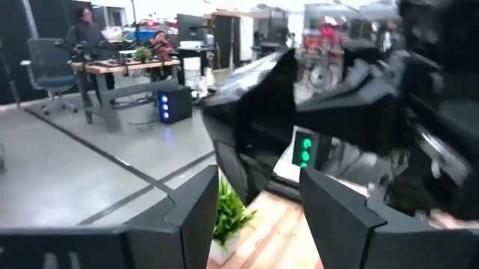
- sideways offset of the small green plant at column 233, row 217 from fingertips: 1 inch left
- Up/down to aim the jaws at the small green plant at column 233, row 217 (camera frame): down
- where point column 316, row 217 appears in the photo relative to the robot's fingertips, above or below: below
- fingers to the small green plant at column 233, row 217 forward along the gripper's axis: 11 inches
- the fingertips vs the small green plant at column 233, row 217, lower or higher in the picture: higher
